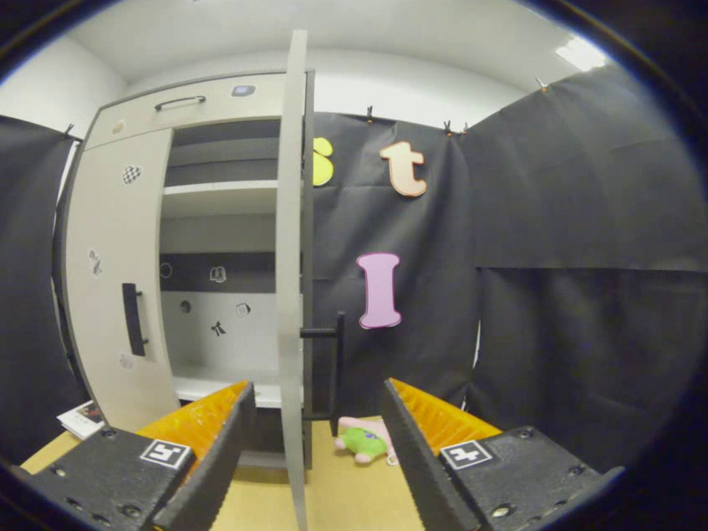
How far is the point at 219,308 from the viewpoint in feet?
0.959

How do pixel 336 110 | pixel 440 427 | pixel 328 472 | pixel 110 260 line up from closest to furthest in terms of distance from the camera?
pixel 440 427 → pixel 110 260 → pixel 328 472 → pixel 336 110

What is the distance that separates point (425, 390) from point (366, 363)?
0.142 m

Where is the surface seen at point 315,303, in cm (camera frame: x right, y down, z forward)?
(-5.7, 6.6, 39.5)

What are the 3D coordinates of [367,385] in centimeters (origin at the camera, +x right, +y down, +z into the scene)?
(2.9, 23.2, 41.6)

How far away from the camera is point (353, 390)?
41.0cm

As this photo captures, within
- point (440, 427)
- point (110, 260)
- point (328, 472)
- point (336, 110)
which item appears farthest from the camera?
point (336, 110)

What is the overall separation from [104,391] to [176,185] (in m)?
0.281

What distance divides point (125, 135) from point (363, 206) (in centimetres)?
34.4

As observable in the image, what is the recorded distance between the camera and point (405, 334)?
0.429 m

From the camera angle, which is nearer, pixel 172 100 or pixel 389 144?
pixel 172 100

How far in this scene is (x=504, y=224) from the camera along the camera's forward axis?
39.3 centimetres

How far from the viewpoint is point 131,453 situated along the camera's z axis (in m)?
0.038

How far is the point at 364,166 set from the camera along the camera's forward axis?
1.381 feet

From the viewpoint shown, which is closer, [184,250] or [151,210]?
[151,210]

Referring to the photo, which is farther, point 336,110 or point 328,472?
point 336,110

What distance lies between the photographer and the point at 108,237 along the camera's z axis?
13.6 cm

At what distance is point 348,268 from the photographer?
407 mm

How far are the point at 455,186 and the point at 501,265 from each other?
18.3cm

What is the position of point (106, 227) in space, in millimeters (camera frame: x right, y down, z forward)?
(-184, -38, 136)

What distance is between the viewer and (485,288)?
0.440 m

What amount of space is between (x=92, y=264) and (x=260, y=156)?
22.1 cm

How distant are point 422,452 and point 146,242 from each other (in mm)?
212
